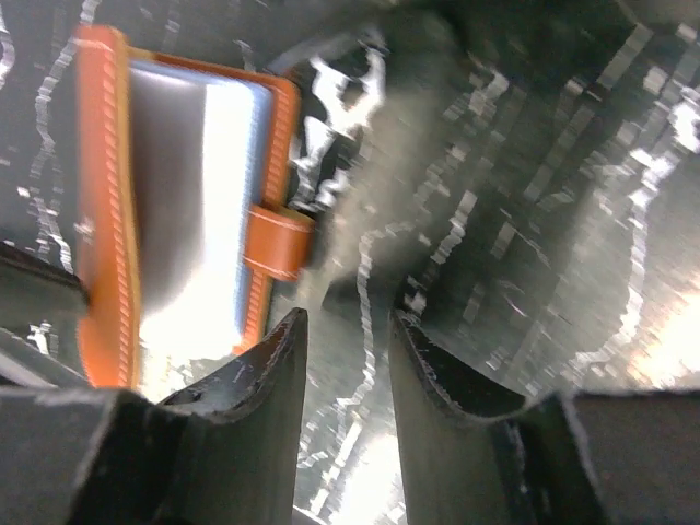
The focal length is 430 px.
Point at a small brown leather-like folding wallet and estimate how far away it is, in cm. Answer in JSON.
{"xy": [193, 232], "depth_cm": 13.9}
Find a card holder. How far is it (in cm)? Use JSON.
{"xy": [278, 232], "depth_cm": 14.1}
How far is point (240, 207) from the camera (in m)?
0.14
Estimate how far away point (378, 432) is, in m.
0.17
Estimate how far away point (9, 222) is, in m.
0.20
